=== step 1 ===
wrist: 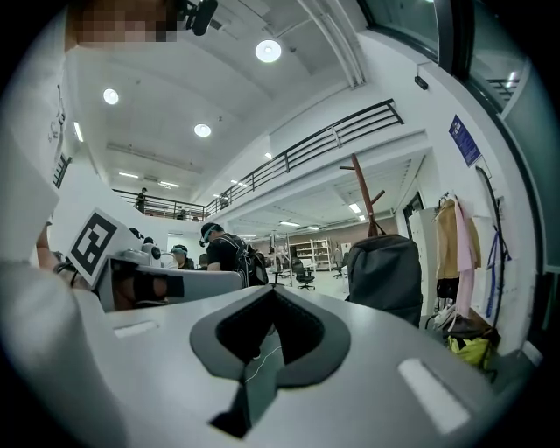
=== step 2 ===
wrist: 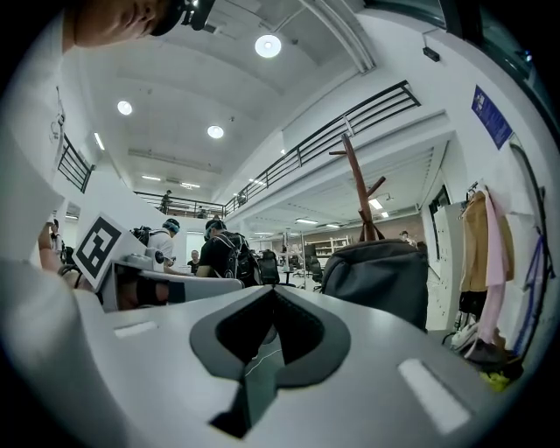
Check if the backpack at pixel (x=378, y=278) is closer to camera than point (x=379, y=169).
yes

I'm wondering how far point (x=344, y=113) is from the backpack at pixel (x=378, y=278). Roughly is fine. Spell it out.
eleven feet

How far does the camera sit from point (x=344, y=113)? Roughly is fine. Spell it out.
seven feet

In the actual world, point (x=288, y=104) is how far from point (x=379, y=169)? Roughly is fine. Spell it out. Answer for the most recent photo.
eleven feet

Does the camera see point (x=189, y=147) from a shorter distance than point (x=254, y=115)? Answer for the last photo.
no

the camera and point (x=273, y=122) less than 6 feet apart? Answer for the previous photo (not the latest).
no

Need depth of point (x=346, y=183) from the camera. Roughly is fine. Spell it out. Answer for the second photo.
eight feet

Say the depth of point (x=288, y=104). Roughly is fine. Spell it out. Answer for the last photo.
eleven feet

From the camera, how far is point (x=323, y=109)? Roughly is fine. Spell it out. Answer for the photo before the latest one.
nine feet

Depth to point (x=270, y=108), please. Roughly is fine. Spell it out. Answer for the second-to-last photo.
twelve feet

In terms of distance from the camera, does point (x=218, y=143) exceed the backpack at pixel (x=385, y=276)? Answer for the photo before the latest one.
yes

